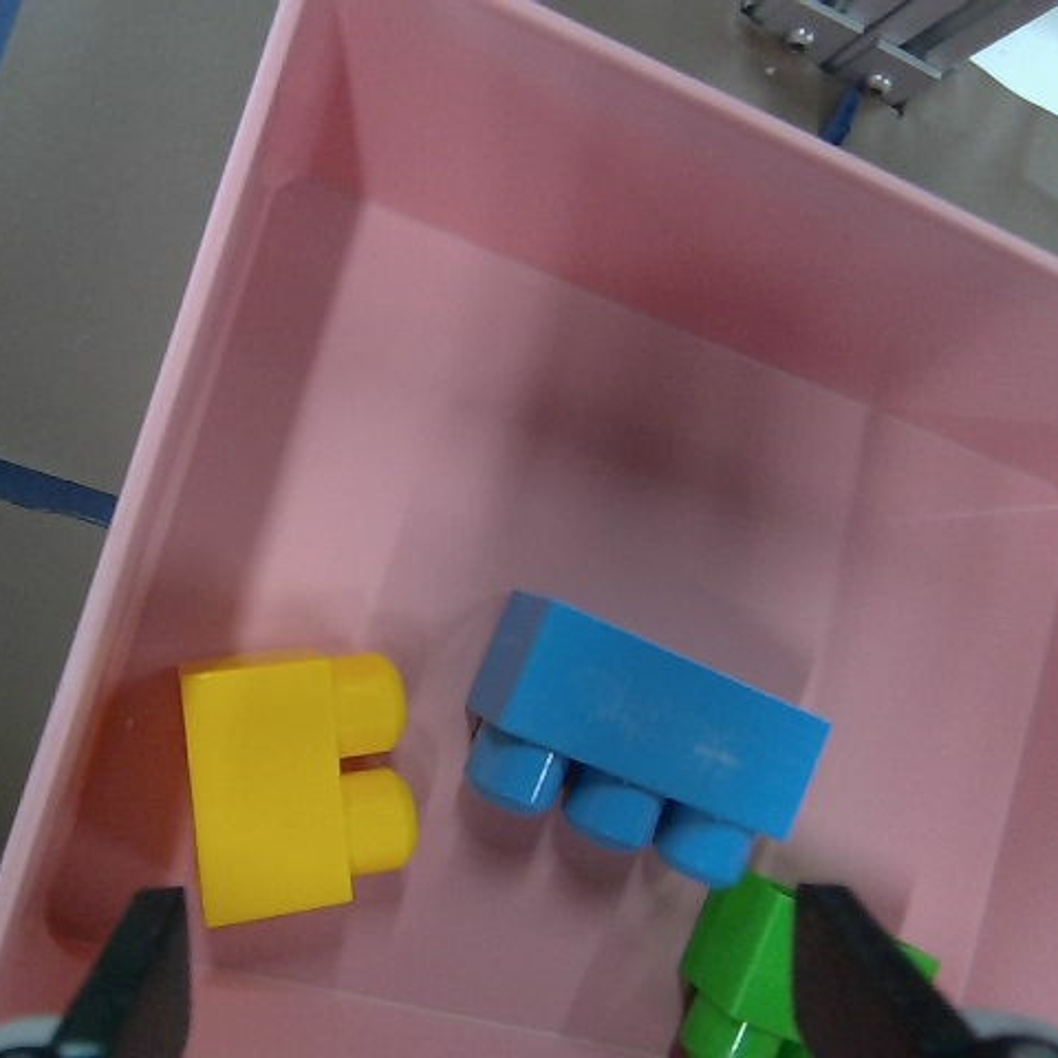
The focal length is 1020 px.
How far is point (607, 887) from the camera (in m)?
0.316
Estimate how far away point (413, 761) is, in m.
0.300
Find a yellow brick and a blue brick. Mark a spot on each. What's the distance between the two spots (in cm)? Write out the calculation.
Yellow brick: at (276, 796), depth ≈ 25.7 cm
Blue brick: at (655, 739), depth ≈ 28.2 cm
Gap in the image plane ≈ 10.2 cm
Depth gap = 28.2 − 25.7 = 2.5 cm
Total distance = √(gap in the image plane² + depth gap²) = √(10.2² + 2.5²) = 10.5 cm
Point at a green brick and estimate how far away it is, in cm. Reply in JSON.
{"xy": [765, 959], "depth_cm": 29.3}
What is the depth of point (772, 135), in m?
0.219
